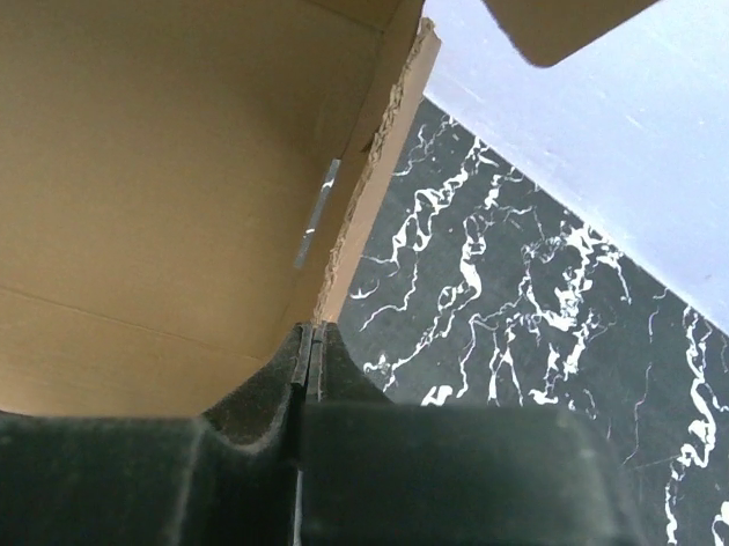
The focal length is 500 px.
Query: At what distance from the camera does the cardboard @ column 98, row 132 appear?
A: 21 centimeters
B: 14 centimeters
C: 10 centimeters
Result: A
Query: Please check if the fingers are aligned to the cardboard @ column 98, row 132 within 5 centimeters.
A: Yes
B: No
Result: B
